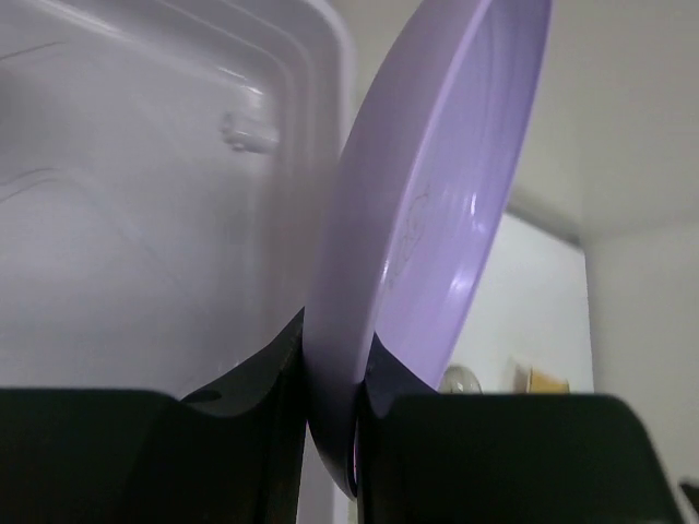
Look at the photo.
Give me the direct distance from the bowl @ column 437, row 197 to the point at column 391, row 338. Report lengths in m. 0.067 m
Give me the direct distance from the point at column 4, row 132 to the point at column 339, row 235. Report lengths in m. 0.340 m
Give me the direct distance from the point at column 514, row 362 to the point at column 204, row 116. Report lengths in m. 0.575 m
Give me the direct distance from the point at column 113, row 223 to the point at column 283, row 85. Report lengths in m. 0.210 m
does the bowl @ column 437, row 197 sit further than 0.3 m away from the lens no
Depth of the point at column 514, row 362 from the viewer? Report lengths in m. 0.686 m
